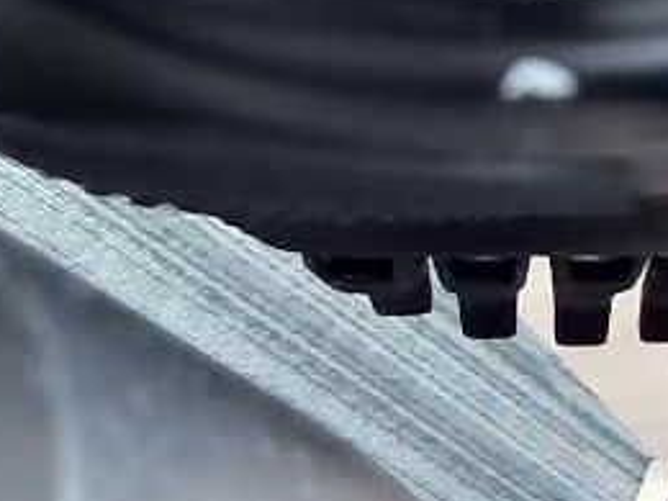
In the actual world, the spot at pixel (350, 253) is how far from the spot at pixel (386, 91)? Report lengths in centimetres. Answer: 4.8
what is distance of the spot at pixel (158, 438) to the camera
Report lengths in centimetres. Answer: 7.8
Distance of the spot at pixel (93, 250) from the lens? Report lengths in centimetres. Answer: 53.1
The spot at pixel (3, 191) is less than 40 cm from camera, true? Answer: no
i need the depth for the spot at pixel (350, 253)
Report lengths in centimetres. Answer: 10.4
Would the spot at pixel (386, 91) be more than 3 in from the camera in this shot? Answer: no
